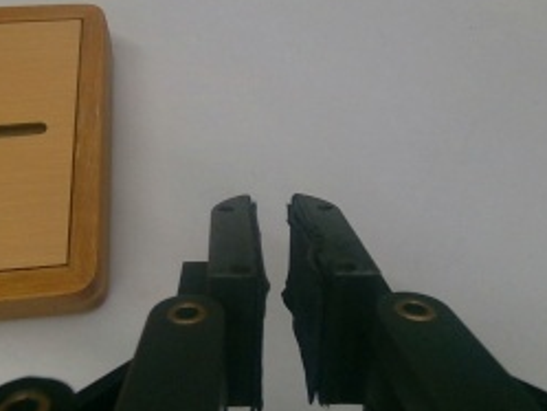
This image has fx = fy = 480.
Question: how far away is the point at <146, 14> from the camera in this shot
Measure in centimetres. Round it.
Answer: 22 cm

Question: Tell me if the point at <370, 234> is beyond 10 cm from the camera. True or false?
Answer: true

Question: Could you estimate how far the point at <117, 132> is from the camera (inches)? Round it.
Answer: 7 in

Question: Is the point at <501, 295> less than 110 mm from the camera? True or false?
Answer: false

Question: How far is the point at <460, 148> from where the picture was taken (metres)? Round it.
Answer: 0.20 m

